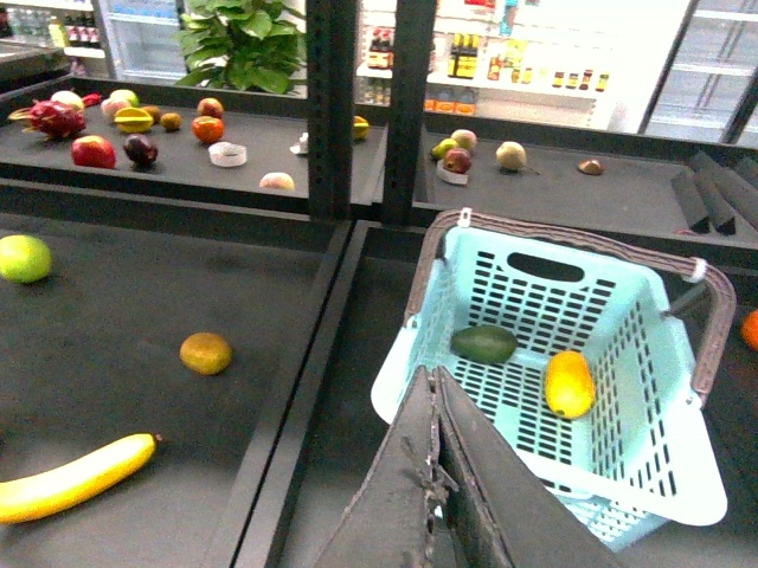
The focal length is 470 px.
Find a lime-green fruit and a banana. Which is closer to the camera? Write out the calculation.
Lime-green fruit: at (25, 256), depth ≈ 78.6 cm
Banana: at (70, 481), depth ≈ 50.0 cm
Compare the depths: 50.0 < 78.6
Closer to the camera: banana
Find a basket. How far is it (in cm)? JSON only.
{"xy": [663, 473], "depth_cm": 42.7}
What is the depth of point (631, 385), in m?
0.552
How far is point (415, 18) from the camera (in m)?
0.742
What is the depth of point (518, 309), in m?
0.718
